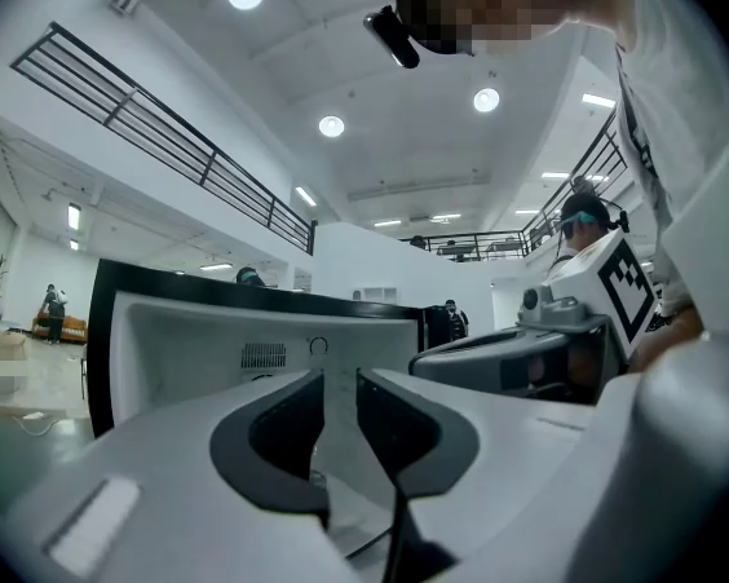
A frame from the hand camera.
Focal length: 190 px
Does the point at [507, 233] or the point at [306, 122] sit farther from the camera? Reply in plain English.
Between the point at [306, 122] and the point at [507, 233], the one that lies farther from the camera is the point at [507, 233].
What's the range from the camera to the point at [384, 228], in m? Roughly is fine. Reply in plain English.
The camera depth at the point at [384, 228] is 8.6 metres.
Need depth of the point at [321, 316] from the camera. Use m. Roughly is fine. Reply in plain English.
From where the picture was taken, the point at [321, 316] is about 0.2 metres away.
Which sits further from the lens, the point at [498, 237] or the point at [206, 144]? Reply in plain English.
Comparing the point at [498, 237] and the point at [206, 144], the more distant object is the point at [498, 237].
The point at [328, 396] is how far from the camera, in m? Roughly is fine. Reply in plain English.
The estimated depth of the point at [328, 396] from the camera is 0.4 metres.
Any idea how far the point at [498, 237] is from the point at [507, 233], in m? Roughly is fine. Reply in plain English.
The vector from the point at [498, 237] to the point at [507, 233] has a length of 0.4 metres.
